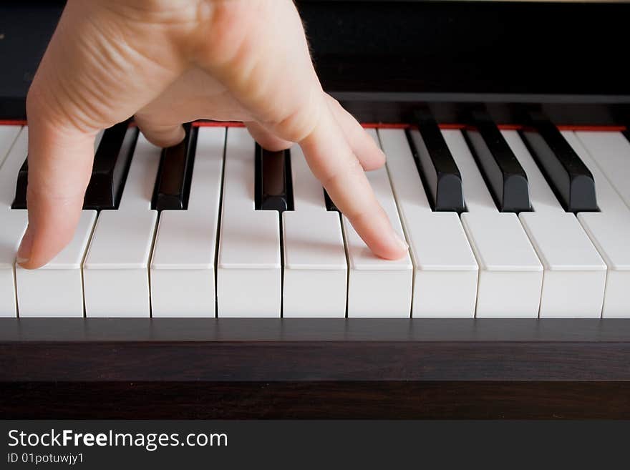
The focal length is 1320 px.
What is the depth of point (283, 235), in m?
0.47
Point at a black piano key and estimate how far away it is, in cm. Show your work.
Position in the image: (437, 165)
Edges: (417, 111), (452, 210)
Size in the image = √((452 - 417)² + (210 - 111)²) = 105 px
Physical size ≈ 4.1 cm
Depth = focal length × physical size / size in the image = 1320 × 4.1 / 105 = 51.5 cm
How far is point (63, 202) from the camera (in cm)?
44.1
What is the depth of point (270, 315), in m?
0.46
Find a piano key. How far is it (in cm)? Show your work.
Position in the image: (247, 239)
Edges: (237, 127), (253, 316)
Size in the image = √((253 - 237)² + (316 - 127)²) = 190 px
Physical size ≈ 6.7 cm
Depth = focal length × physical size / size in the image = 1320 × 6.7 / 190 = 46.5 cm
